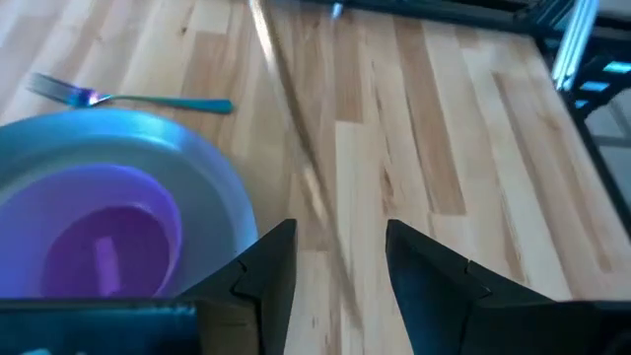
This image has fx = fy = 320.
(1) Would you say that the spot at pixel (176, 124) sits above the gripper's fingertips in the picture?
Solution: Yes.
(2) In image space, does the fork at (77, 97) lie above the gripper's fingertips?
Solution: Yes.
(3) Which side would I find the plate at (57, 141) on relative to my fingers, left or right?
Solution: Pretty sure it's left.
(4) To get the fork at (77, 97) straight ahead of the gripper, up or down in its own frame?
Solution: You'd move up.
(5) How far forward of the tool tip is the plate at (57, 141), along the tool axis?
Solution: 17.1 centimeters or so.
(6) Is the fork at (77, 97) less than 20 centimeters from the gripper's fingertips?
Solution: No
